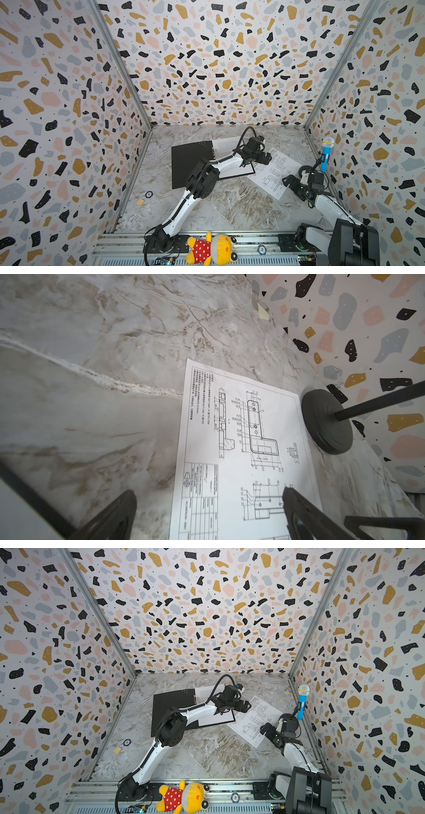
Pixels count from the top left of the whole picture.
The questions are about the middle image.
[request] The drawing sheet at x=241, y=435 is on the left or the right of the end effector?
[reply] right
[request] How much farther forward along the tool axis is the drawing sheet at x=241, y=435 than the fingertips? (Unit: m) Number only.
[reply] 0.099
